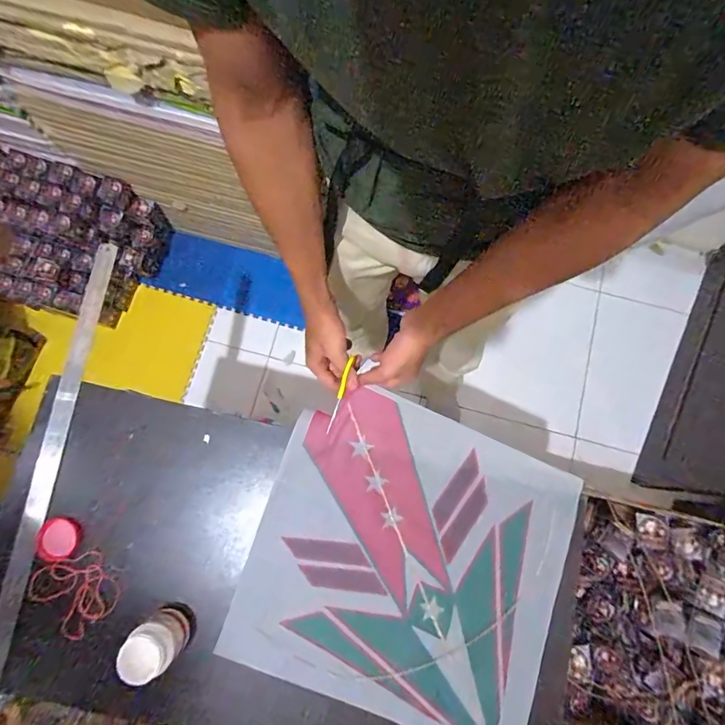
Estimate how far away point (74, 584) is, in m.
0.58
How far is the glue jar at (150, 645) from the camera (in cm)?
54.2
